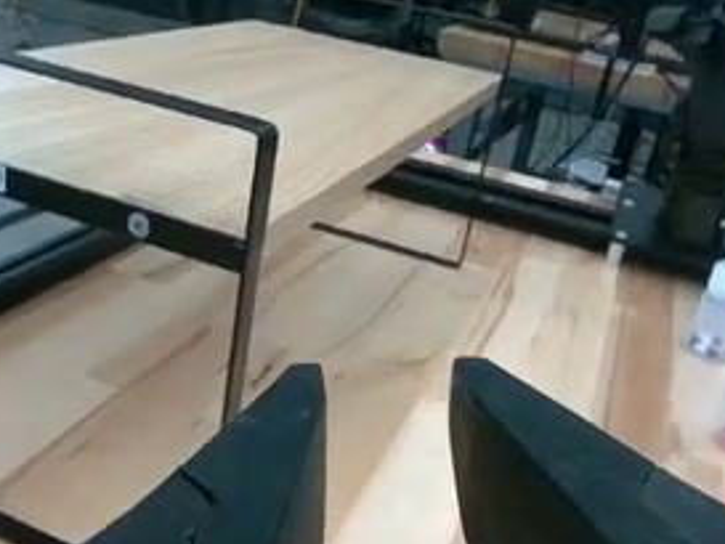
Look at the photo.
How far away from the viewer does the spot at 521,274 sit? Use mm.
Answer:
I'd say 673 millimetres.
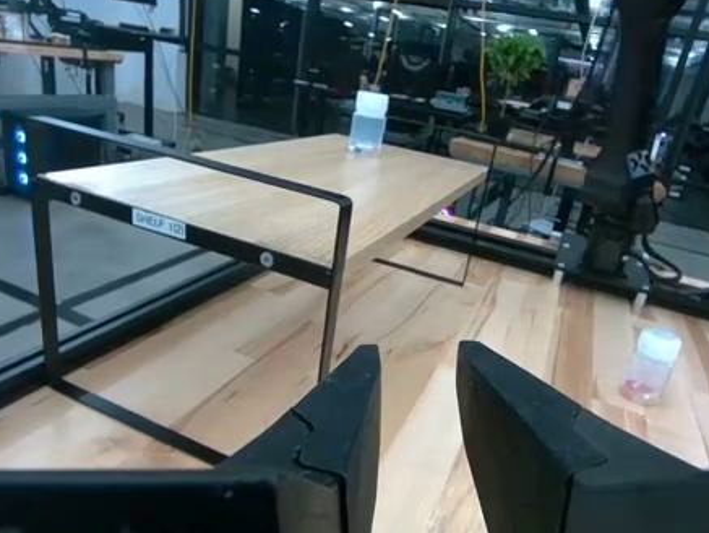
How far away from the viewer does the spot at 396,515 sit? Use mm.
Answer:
I'd say 301 millimetres.
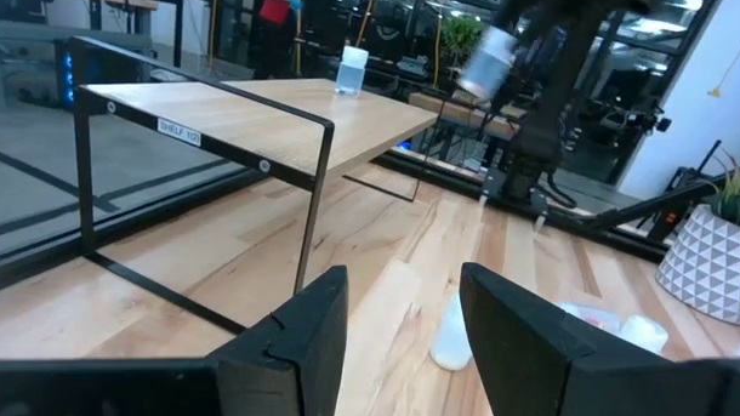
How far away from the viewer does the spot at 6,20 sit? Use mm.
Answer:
I'd say 2623 millimetres.
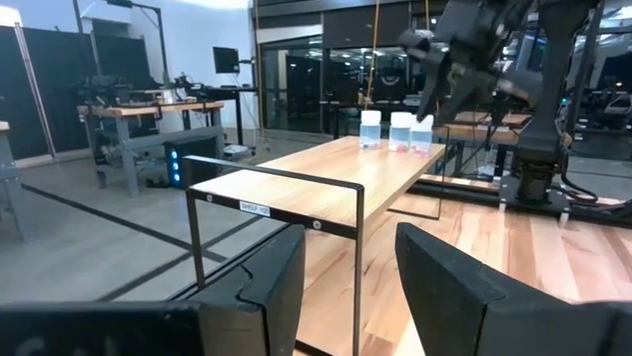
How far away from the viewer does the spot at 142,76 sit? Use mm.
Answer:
I'd say 4247 millimetres.
